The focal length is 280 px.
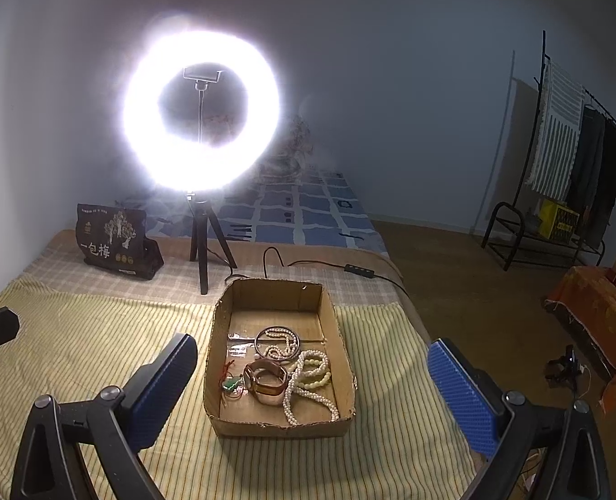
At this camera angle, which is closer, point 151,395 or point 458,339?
point 151,395

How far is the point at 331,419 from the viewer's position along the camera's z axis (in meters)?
0.311

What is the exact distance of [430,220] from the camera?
194.7 cm

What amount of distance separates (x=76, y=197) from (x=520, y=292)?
2142 mm

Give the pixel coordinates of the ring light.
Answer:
(200,116)

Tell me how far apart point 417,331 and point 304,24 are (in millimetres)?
1733

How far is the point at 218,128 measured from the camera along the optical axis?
430 mm

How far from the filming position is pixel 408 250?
158.5cm

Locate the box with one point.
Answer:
[225, 329]

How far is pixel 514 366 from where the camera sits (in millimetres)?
806

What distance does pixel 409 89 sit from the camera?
1492 millimetres

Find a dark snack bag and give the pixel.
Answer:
(114,240)

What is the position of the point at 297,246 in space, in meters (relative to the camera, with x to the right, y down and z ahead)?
(-0.027, -0.008, 0.728)

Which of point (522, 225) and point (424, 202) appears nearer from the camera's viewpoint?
point (522, 225)

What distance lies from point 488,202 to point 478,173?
0.268 metres

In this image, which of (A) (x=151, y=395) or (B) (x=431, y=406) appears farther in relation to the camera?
(B) (x=431, y=406)

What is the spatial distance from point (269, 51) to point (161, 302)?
62.22 inches

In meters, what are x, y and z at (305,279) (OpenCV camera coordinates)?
(-0.004, 0.064, 0.604)

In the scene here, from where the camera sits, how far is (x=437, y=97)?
4.938 feet

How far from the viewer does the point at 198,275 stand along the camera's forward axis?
0.571 m
